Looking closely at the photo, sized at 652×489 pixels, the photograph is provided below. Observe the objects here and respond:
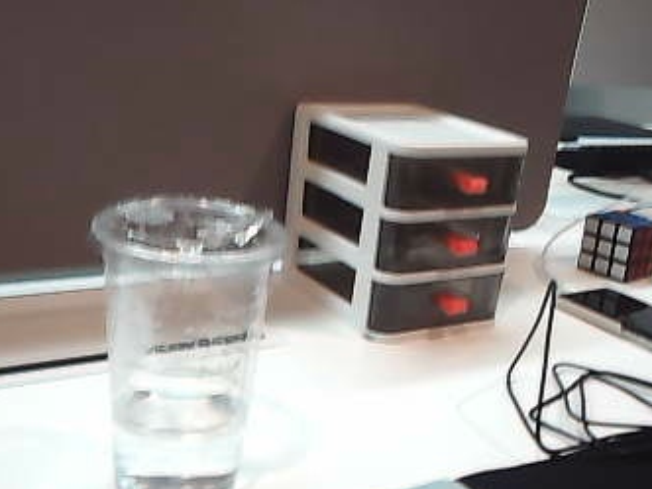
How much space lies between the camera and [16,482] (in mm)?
462

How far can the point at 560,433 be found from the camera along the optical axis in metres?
0.58

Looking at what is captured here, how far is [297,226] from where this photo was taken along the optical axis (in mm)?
786

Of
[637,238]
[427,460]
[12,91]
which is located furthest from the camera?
[637,238]

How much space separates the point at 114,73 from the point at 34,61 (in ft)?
0.20

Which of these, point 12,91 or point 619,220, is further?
point 619,220

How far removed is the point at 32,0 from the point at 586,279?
22.70 inches

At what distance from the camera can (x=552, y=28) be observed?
2.926 ft

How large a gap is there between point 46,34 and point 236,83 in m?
0.16

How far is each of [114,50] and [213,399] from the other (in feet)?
1.13

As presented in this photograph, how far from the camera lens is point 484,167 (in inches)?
26.89

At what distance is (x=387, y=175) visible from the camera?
0.65 metres

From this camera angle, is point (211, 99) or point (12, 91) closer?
point (12, 91)

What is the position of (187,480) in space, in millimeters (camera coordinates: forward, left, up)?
(442, 69, -118)

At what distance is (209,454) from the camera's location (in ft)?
1.45

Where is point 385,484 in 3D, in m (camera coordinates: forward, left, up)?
(0.499, -0.034, -0.135)

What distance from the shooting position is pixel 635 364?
27.54 inches

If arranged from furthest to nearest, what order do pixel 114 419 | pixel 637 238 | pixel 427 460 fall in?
pixel 637 238 > pixel 427 460 > pixel 114 419

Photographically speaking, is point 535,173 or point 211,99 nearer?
point 211,99

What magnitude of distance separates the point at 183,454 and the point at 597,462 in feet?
0.84

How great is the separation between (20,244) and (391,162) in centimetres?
29.3

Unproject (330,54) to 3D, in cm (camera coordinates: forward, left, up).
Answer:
(76.9, -0.4, 16.4)

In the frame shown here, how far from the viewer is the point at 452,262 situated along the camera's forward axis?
2.290ft
